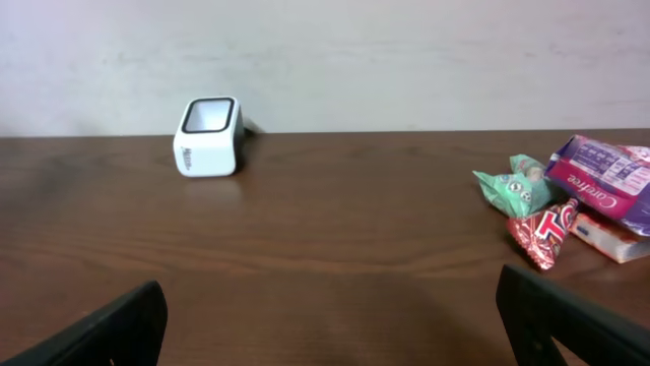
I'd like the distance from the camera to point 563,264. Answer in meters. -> 0.316m
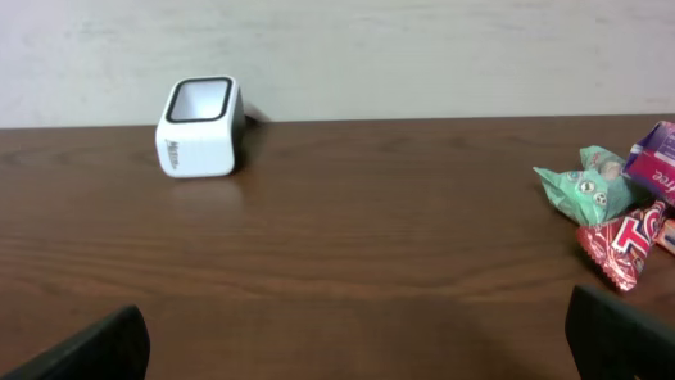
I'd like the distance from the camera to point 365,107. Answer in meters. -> 0.605m
